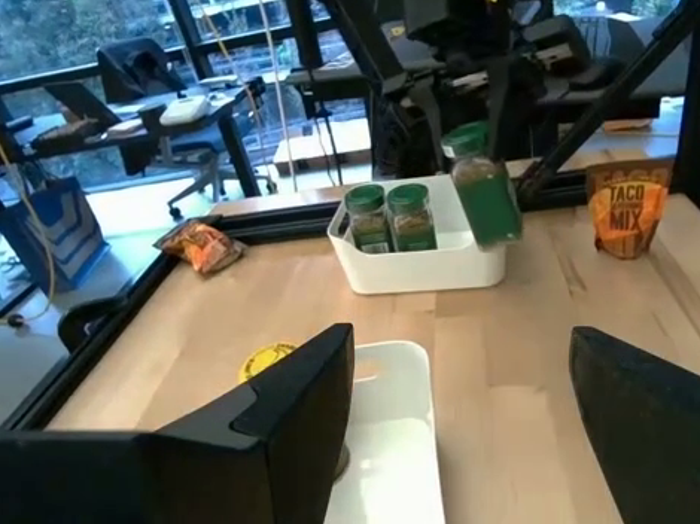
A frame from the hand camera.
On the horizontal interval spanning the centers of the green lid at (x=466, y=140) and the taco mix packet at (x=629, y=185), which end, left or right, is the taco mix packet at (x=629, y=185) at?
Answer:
right
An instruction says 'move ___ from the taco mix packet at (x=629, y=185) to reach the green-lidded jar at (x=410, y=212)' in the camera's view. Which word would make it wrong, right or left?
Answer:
right
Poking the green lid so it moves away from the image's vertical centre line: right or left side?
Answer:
left
